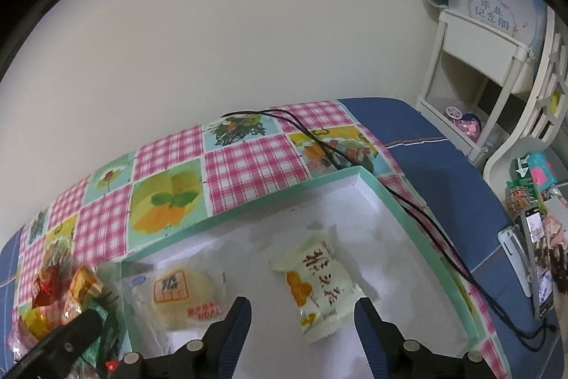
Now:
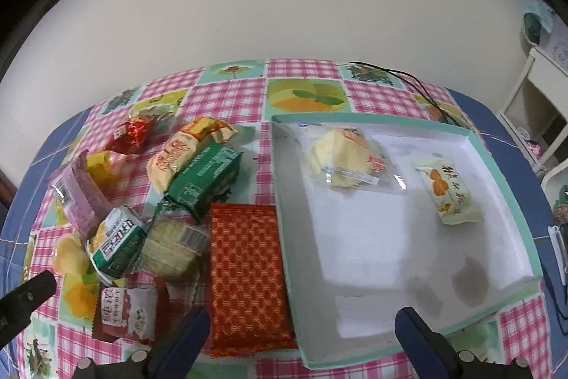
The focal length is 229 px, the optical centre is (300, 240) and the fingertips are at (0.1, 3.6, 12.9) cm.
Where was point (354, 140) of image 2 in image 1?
[169, 299]
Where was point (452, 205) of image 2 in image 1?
[318, 313]
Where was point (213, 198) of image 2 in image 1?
[107, 356]
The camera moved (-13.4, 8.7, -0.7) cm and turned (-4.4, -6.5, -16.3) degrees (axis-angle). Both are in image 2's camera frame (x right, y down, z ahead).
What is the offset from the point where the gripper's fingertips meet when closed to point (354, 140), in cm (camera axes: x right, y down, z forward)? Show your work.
In image 1: (169, 299)
Lens distortion: too large to triangulate
Depth by eye: about 17.1 cm
Right of the camera: about 4.5 cm
Down from the camera: about -8.3 cm
Offset = (right, down, depth) - fingertips = (4.5, -8.3, 17.1) - (0.1, 3.6, 12.9) = (4.4, -11.9, 4.2) cm
Between the fingers? no
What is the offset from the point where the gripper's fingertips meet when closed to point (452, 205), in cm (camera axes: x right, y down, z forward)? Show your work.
In image 1: (318, 313)
Lens distortion: too large to triangulate
Depth by eye: about 19.3 cm
Right of the camera: about 15.4 cm
Down from the camera: about -3.6 cm
Offset = (right, down, depth) - fingertips = (15.4, -3.6, 19.3) - (0.1, 3.6, 12.9) = (15.3, -7.2, 6.4) cm
Between the fingers? no
